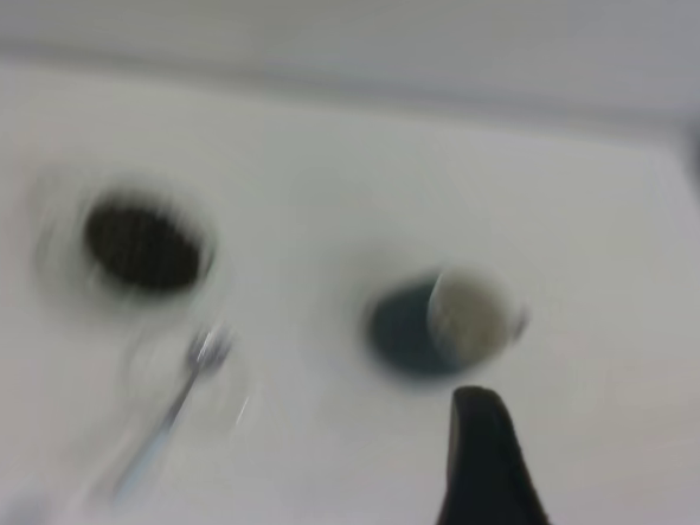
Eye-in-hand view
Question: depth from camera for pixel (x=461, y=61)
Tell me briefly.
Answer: I'd estimate 0.74 metres.

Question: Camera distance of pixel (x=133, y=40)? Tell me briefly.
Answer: Close to 0.61 metres.

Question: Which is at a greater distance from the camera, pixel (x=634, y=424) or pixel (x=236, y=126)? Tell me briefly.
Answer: Pixel (x=634, y=424) is further away.

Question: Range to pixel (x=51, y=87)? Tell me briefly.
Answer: It's roughly 0.54 metres from the lens.

